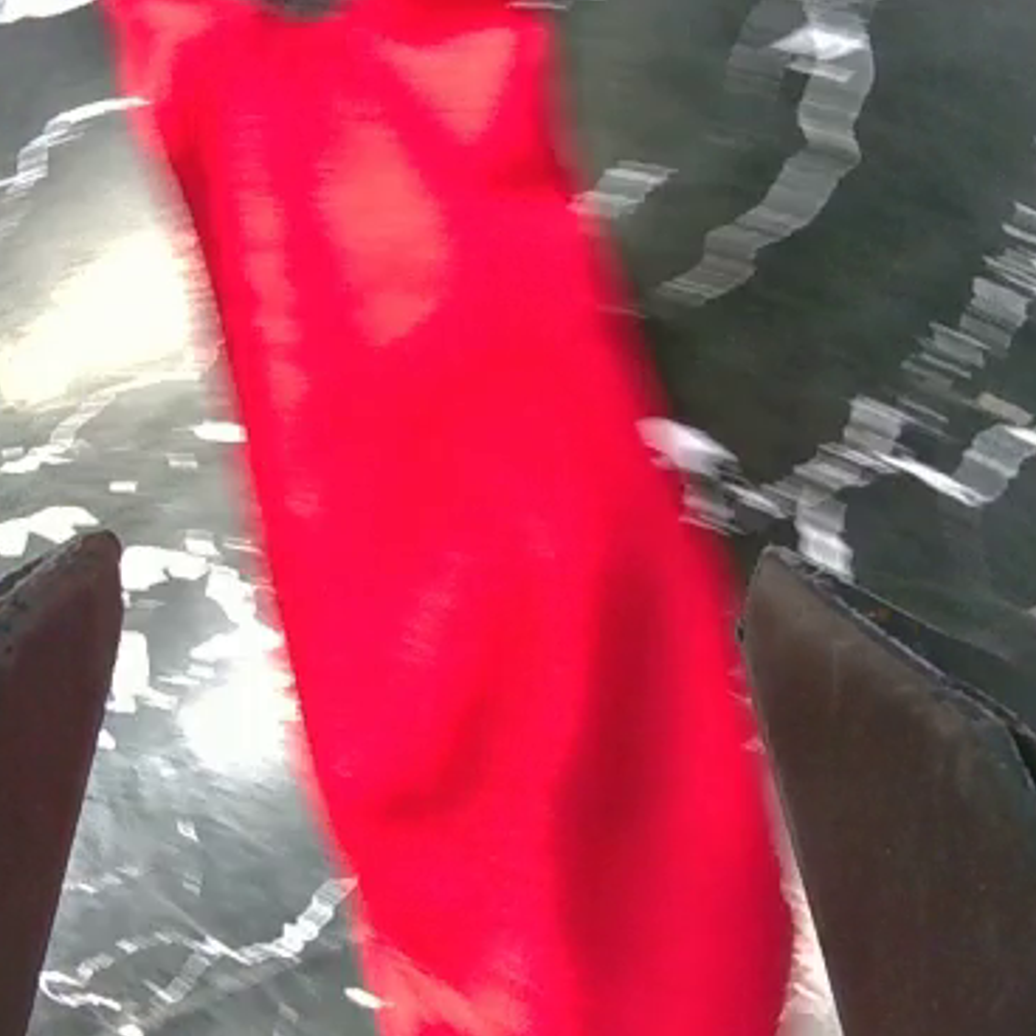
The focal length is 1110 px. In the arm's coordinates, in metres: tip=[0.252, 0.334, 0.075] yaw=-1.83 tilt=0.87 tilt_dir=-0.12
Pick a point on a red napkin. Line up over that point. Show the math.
Red napkin: at (505, 606)
Spot straight below the gripper: (456, 542)
Gap right in the image ≈ 0.008 m
Gap up in the image ≈ -0.010 m
Image right, in the arm's axes = (cos(yaw), sin(yaw)) = (cos(-1.83), sin(-1.83)) = (-0.256, -0.967)
Image up, in the arm's axes = (-sin(yaw), cos(yaw)) = (0.967, -0.256)
Move = gap right * image right + gap up * image up = 0.008 * (-0.256, -0.967) + (-0.010) * (0.967, -0.256) = (-0.012, -0.005) m
Goal = tip + move = (0.252, 0.334) + (-0.012, -0.005) = (0.240, 0.329) m
Distance to move = sqrt((-0.012)^2 + (-0.005)^2) = 0.013 m
Lined up before moving (within 0.02 m)? 0.013 < 0.02, so yes
